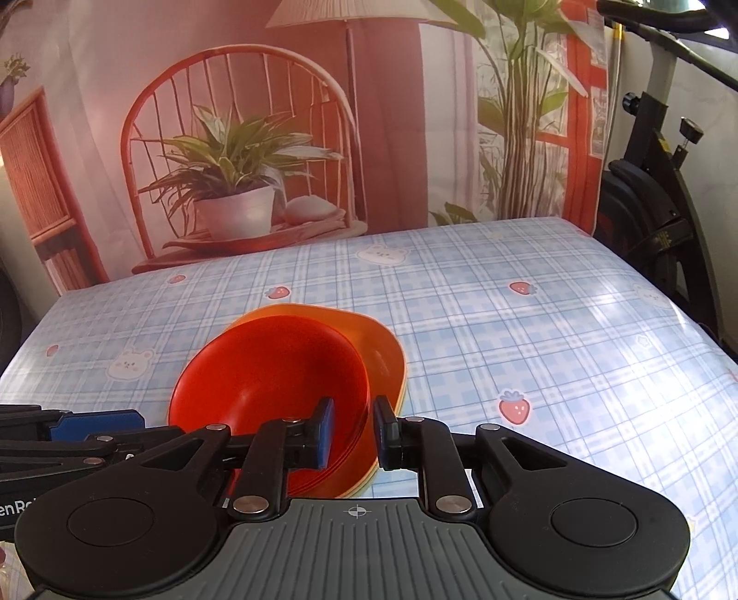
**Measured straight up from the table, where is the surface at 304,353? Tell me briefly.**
Measured up from the table, the surface at 304,353 is at 3.3 inches.

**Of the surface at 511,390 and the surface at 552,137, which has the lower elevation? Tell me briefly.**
The one that's lower is the surface at 511,390.

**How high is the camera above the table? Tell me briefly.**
The camera is 8.2 inches above the table.

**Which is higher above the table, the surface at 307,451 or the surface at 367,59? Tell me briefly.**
The one that's higher is the surface at 367,59.

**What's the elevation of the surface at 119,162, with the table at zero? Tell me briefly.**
Relative to the table, the height of the surface at 119,162 is 7.2 inches.

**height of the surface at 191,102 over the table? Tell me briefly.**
The surface at 191,102 is 9.4 inches above the table.

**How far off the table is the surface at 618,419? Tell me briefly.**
The surface at 618,419 is 0.0 inches above the table.

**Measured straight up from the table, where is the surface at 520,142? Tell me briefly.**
Measured up from the table, the surface at 520,142 is at 4.1 inches.

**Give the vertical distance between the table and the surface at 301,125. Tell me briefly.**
The surface at 301,125 is 6.1 inches above the table.

